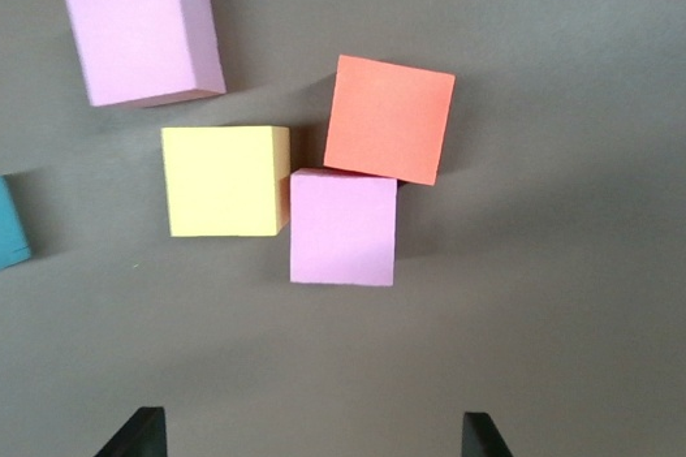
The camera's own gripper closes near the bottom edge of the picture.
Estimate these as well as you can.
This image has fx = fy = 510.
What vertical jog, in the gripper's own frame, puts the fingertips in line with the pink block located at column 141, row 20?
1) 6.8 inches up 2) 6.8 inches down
1
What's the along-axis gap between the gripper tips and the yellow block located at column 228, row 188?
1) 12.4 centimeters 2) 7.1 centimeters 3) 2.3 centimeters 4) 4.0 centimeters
1
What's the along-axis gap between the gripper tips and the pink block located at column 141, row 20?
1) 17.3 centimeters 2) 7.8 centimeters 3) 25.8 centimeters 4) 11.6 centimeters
4
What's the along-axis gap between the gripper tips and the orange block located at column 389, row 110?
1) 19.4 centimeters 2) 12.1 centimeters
2
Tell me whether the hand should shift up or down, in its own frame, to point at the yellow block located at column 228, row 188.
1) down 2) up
2
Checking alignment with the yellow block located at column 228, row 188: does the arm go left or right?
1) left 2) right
1
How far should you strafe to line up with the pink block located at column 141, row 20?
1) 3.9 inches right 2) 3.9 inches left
2
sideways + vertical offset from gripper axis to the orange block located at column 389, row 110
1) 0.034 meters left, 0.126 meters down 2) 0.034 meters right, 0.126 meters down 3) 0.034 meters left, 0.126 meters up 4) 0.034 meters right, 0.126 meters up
4
